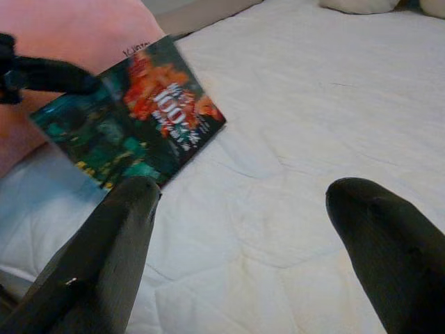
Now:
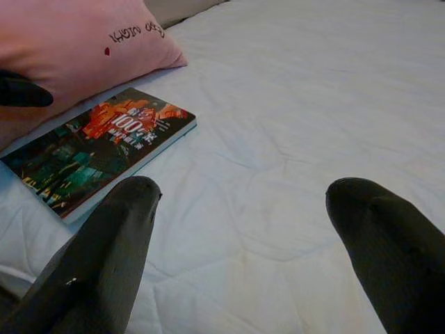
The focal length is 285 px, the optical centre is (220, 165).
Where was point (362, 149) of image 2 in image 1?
[361, 161]
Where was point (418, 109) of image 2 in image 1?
[416, 124]
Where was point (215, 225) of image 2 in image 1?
[216, 231]
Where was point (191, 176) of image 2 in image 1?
[194, 184]
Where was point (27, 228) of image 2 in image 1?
[34, 230]
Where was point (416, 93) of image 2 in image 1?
[415, 108]
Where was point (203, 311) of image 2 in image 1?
[202, 315]
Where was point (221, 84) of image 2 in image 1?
[225, 95]
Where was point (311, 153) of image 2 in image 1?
[311, 164]
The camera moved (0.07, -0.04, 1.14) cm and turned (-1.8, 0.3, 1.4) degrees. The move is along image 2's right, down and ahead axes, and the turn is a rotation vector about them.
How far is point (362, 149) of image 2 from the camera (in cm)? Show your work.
In image 1: (361, 161)
Lens distortion: small
With the camera's turn undone = (361, 161) rotated by (1.8, -0.3, -1.4) degrees = (359, 149)
Disparity in x = 359 − 362 = -3 px, too small to triangulate
Depth by eye ≈ 36.4 cm
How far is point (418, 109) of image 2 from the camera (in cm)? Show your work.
In image 1: (416, 124)
Lens distortion: small
With the camera's turn undone = (416, 124) rotated by (1.8, -0.3, -1.4) degrees = (414, 110)
Disparity in x = 414 − 418 = -4 px, too small to triangulate
Depth by eye ≈ 43.0 cm
